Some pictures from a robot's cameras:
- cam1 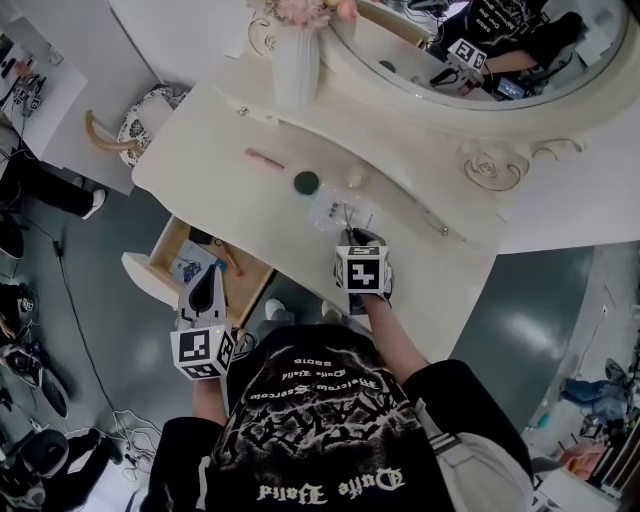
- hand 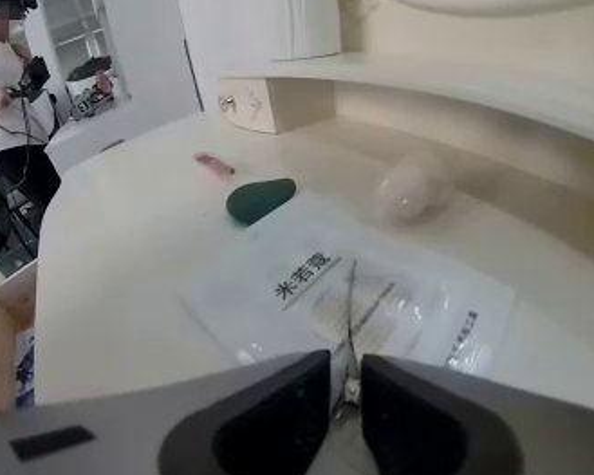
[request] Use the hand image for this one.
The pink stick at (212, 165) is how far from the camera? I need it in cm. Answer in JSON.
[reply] {"answer_cm": 29.3}
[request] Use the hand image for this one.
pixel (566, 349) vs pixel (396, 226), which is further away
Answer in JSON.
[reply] {"answer": "pixel (396, 226)"}
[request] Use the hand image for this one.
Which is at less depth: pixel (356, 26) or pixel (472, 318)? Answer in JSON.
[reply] {"answer": "pixel (472, 318)"}
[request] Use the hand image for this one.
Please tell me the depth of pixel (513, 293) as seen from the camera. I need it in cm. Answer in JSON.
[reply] {"answer_cm": 11.3}
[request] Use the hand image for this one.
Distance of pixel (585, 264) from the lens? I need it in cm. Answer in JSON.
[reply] {"answer_cm": 10.9}
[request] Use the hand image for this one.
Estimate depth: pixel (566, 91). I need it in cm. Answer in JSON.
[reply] {"answer_cm": 11.3}
